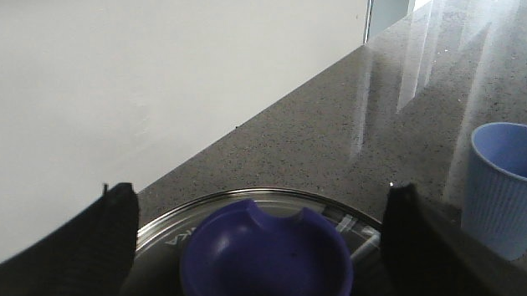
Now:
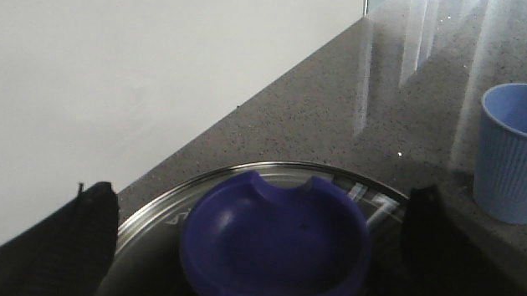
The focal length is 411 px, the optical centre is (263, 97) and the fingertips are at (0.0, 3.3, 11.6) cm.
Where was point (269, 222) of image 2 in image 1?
[262, 249]
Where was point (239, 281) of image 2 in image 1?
out of view
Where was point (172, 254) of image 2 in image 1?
[171, 273]
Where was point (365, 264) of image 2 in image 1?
[346, 293]
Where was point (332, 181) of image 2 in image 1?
[323, 211]
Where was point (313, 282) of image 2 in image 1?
out of view
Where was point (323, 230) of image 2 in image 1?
[311, 259]
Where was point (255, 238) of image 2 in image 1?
[249, 263]
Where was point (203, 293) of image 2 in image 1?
out of view
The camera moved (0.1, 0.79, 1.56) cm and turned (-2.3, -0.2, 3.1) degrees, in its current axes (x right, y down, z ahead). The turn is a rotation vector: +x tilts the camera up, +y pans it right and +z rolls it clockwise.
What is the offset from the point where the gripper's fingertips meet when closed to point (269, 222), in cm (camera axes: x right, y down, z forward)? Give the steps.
Same point in image 1: (262, 249)
Lens distortion: small
Corrected for the turn = (262, 249) rotated by (2.3, 0.2, -3.1) degrees = (271, 230)
Disparity in y = 230 − 222 = 8 px, too small to triangulate
Depth by eye ≈ 15.0 cm
Right of the camera = (x − centre x) × depth ÷ focal length = (269 − 263) × 15.0 ÷ 411 = 0.2 cm
Down from the camera = (y − centre y) × depth ÷ focal length = (222 − 97) × 15.0 ÷ 411 = 4.6 cm
From the fingertips = (right, down, depth) − fingertips = (0.2, 4.6, 15.0) − (0.0, 3.3, 11.6) = (0.2, 1.3, 3.4) cm
Between the fingers? no
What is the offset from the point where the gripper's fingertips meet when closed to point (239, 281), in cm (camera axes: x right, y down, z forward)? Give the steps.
Same point in image 1: out of view, so can't triangulate
Depth by eye ≈ 13.2 cm
Right of the camera = (x − centre x) × depth ÷ focal length = (239 − 263) × 13.2 ÷ 411 = -0.8 cm
Down from the camera = (y − centre y) × depth ÷ focal length = (281 − 97) × 13.2 ÷ 411 = 5.9 cm
From the fingertips = (right, down, depth) − fingertips = (-0.8, 5.9, 13.2) − (0.0, 3.3, 11.6) = (-0.8, 2.6, 1.6) cm
Between the fingers? no
